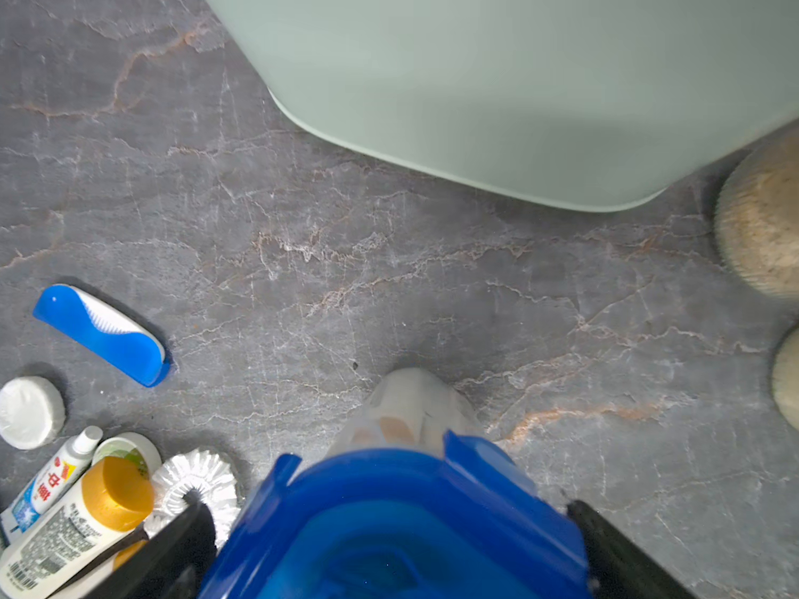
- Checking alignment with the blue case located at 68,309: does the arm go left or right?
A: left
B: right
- A: left
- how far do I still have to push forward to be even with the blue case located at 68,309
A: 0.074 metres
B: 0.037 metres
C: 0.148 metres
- C: 0.148 metres
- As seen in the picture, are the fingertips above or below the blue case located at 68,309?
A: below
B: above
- A: below
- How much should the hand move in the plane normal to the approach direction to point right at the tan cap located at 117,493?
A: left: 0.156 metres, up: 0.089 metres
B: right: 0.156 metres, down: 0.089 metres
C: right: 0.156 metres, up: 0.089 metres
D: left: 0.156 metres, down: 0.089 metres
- D: left: 0.156 metres, down: 0.089 metres
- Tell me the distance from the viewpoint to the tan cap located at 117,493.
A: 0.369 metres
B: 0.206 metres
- B: 0.206 metres
